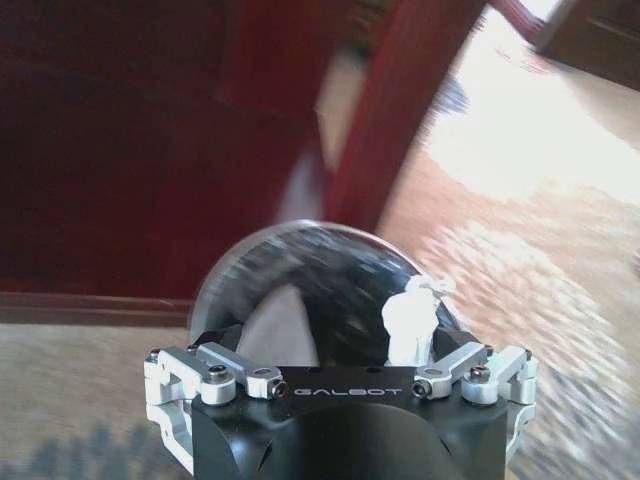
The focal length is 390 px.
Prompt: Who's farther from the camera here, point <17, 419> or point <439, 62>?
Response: That's point <17, 419>.

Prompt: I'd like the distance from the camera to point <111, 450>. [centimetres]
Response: 43.4cm from the camera.

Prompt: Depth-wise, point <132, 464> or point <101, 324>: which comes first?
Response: Going with point <132, 464>.

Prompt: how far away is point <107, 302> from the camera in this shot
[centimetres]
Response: Roughly 46.8cm.

